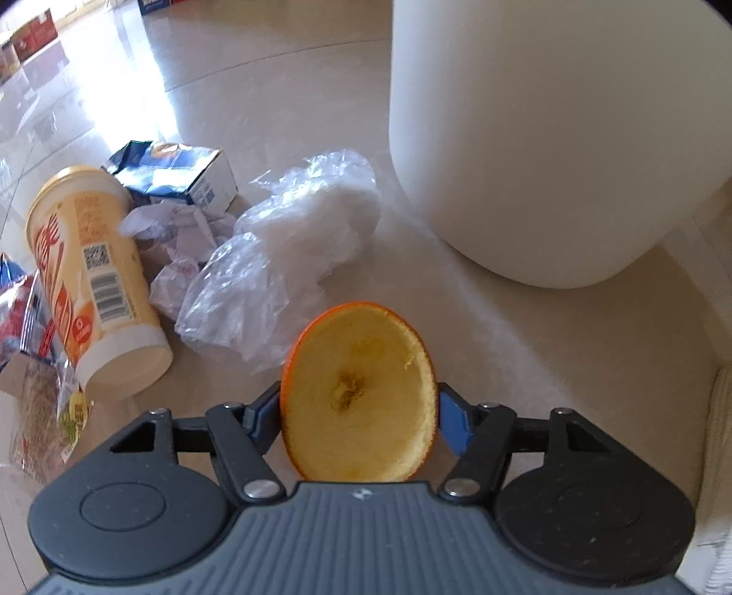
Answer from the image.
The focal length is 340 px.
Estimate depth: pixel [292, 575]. About 3.9 centimeters.
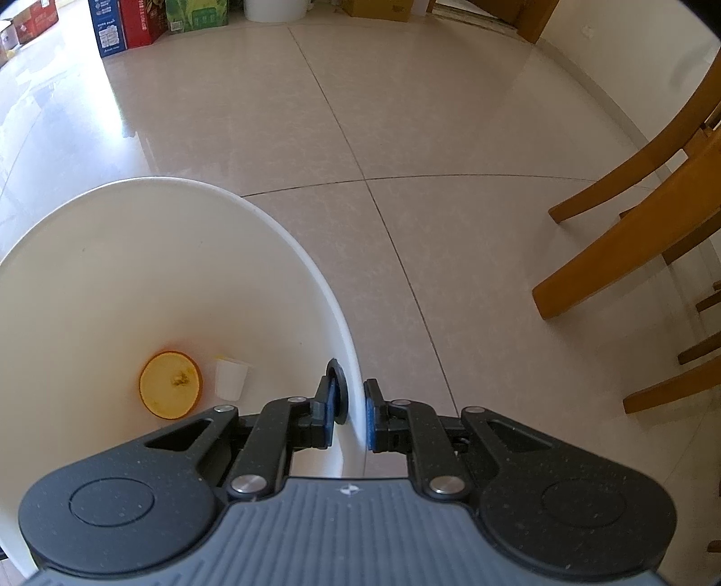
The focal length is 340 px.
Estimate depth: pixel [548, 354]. About 52.9 centimeters.
